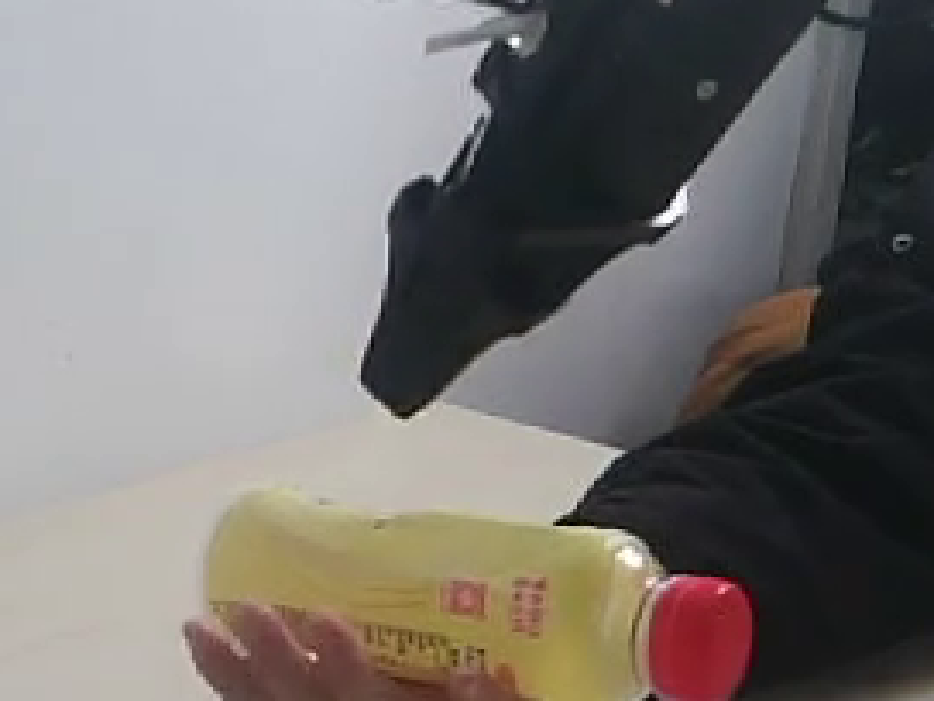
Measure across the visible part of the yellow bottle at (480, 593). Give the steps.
Physical size: about 4.7 cm
Edges: (471, 669), (489, 519)
Apparent size = sqrt((489 - 471)^2 + (669 - 519)^2) = 151 px
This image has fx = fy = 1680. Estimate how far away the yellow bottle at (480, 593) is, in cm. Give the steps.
Distance = focal length * physical size / apparent size = 1680 * 4.7 / 151 = 52.3 cm
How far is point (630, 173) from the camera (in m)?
0.469
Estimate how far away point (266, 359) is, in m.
1.017
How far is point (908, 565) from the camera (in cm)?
77.9
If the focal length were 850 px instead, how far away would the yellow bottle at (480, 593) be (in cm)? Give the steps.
Distance = focal length * physical size / apparent size = 850 * 4.7 / 151 = 26.5 cm
